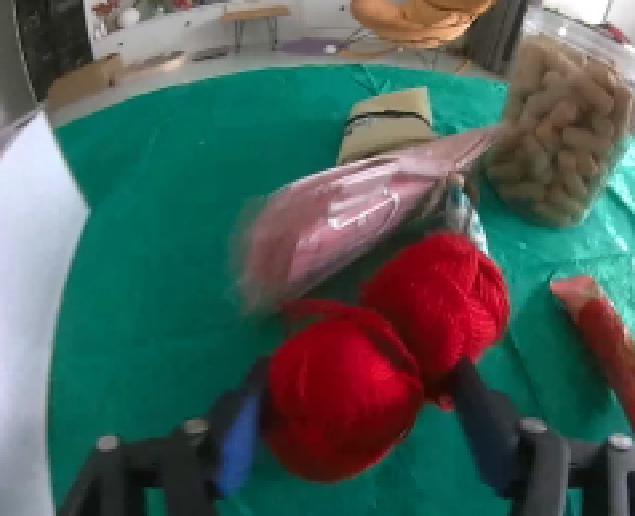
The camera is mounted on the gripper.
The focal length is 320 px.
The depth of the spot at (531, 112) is 7 inches.
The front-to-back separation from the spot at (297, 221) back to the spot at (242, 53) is 74 inches.
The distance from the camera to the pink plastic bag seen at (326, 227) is 5 inches.
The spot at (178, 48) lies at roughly 80 inches from the camera.
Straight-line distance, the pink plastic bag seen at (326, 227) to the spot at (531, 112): 7 inches.
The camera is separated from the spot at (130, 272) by 8 inches.
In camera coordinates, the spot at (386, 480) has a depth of 5 inches.
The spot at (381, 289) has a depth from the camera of 4 inches.
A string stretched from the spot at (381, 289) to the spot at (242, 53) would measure 99 inches.
